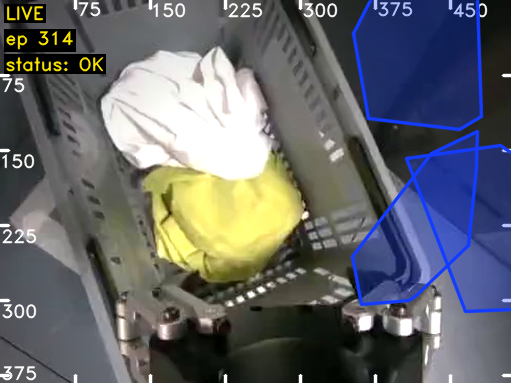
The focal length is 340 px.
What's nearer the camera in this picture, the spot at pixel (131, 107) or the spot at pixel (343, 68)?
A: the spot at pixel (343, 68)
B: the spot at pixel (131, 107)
B: the spot at pixel (131, 107)
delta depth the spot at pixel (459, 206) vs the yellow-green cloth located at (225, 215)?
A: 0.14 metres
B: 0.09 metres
B: 0.09 metres
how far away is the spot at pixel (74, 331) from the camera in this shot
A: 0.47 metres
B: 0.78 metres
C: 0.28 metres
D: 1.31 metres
A: 0.47 metres
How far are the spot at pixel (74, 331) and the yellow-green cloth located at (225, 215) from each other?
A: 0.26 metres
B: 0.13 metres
A: 0.26 metres
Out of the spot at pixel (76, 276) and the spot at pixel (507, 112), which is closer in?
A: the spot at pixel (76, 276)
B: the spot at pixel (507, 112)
B: the spot at pixel (507, 112)
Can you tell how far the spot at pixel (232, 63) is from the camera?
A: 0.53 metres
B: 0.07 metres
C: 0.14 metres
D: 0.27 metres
A: 0.53 metres
